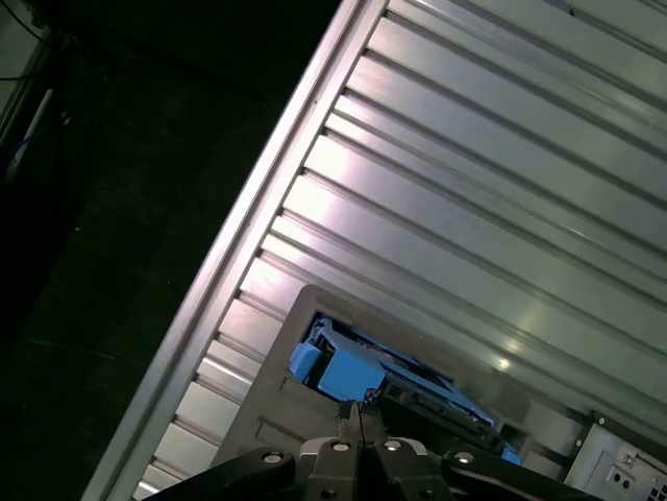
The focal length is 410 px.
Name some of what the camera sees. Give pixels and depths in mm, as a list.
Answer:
- disk [336,367]: 195 mm

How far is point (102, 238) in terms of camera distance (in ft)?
3.844

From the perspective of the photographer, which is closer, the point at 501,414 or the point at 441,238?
the point at 501,414

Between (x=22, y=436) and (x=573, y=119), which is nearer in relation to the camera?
(x=573, y=119)

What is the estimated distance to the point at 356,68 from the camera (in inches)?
14.12

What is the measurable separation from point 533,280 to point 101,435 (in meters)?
1.250

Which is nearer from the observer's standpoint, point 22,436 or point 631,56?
point 631,56

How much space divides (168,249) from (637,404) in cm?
110.7

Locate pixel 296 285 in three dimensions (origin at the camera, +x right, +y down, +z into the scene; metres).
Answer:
(-0.032, 0.026, 0.353)

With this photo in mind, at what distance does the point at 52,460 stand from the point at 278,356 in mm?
1203

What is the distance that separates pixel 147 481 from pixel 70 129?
3.844ft

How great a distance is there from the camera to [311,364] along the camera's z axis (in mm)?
192

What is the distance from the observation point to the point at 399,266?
1.161ft

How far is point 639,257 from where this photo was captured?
1.163ft

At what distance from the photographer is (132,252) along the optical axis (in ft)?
3.840

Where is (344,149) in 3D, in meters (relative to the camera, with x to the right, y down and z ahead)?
(0.009, -0.091, 0.357)

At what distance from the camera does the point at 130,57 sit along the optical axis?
1.182 meters

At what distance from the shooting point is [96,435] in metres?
1.152
